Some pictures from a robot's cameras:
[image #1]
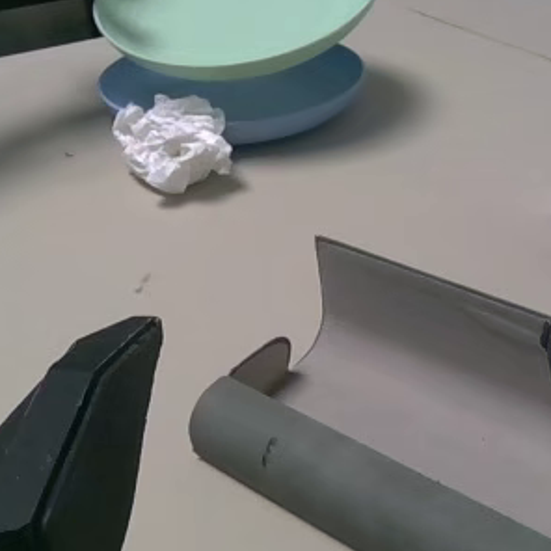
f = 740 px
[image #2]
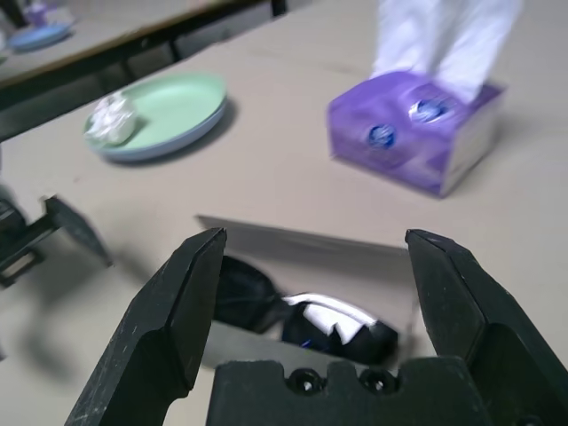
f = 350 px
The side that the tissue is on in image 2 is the left.
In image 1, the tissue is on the left.
